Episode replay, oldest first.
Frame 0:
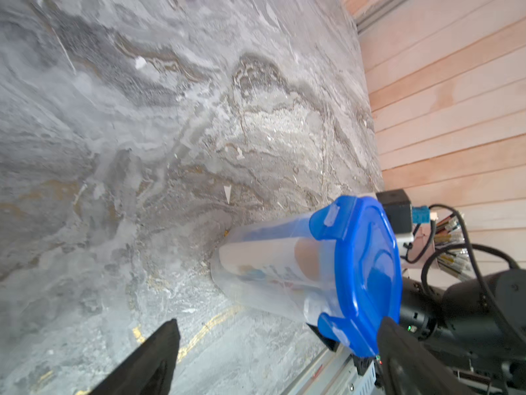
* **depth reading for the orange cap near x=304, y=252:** 13.9 cm
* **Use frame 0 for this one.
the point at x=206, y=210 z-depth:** 22.2 cm
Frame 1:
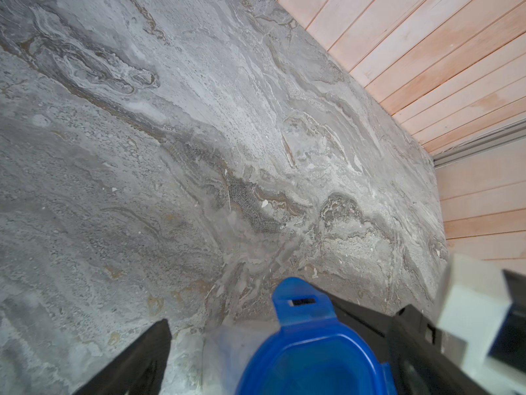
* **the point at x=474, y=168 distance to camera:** 64.9 cm
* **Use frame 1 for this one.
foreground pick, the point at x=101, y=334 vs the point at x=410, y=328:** the point at x=410, y=328
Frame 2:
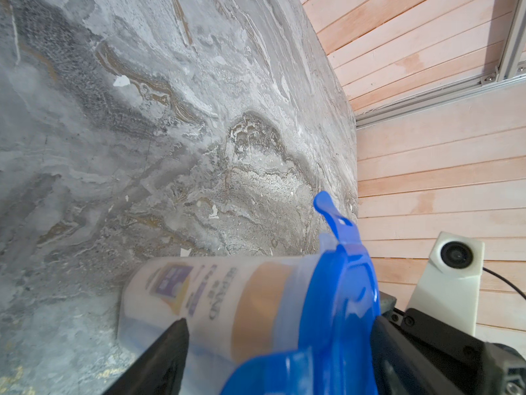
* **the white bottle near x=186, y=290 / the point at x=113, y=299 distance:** 6.5 cm
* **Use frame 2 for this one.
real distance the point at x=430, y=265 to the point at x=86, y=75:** 29.5 cm
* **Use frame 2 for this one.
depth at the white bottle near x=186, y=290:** 11.8 cm
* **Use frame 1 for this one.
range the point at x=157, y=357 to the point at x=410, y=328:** 9.6 cm
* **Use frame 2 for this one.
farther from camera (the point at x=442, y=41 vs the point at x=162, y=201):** the point at x=442, y=41
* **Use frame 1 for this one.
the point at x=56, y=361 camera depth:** 16.1 cm
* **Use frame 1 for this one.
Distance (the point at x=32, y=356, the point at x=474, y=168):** 97.3 cm
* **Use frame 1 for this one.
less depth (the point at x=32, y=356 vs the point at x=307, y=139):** the point at x=32, y=356
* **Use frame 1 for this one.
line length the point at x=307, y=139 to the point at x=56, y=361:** 36.0 cm
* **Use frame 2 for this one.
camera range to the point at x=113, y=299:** 14.7 cm
